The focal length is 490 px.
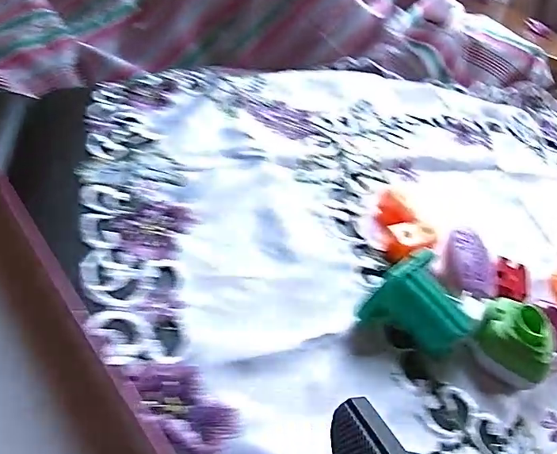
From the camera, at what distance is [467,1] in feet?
3.908

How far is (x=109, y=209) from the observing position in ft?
1.066

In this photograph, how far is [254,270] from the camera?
31.4 cm

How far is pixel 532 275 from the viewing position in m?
0.389

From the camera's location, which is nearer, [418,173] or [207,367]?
[207,367]

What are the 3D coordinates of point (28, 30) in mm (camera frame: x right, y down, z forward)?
(-318, -272, 551)

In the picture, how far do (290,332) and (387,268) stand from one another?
10.2 centimetres

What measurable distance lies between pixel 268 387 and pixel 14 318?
14.6 cm

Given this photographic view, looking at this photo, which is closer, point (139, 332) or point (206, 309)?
point (139, 332)

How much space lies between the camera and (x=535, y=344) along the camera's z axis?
0.276 metres

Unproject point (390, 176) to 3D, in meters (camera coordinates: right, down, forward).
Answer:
(0.104, -0.046, 0.440)

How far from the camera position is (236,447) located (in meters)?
0.220

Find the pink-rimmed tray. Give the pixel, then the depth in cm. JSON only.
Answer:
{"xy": [114, 384], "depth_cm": 19.7}

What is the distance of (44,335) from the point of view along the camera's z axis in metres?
0.235

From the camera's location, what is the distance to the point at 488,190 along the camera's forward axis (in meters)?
0.467

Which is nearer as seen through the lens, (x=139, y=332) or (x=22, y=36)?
(x=139, y=332)

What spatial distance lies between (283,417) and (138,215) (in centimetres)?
17.1

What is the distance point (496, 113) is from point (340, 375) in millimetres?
482
